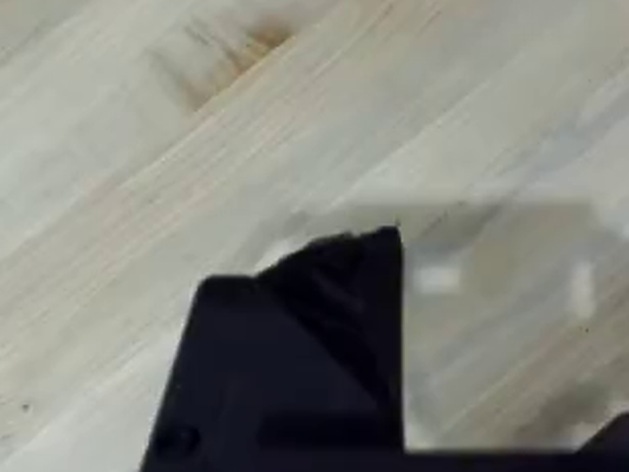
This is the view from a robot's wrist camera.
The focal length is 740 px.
> i need the depth for the spot at pixel (23,273)
Use metres.
0.450
> Is the separation between the spot at pixel (422,186) and the camera under 0.3 m? True or false?
false
> what is distance of the spot at pixel (562,350) to the camera
Use metres.
0.413
> For this image, determine the depth of the spot at pixel (625,409). Use metres.
0.408
> Depth estimate for the spot at pixel (393,66), please. Use metres.
0.427
> How far away from the viewer does the spot at pixel (169,49) sit in metres?
0.443
> From this vantage point, how far off is the spot at pixel (564,88) in metres?
0.415
> What's the straight distance from the spot at pixel (562,350) over to the spot at pixel (564,88) in metres?
0.152
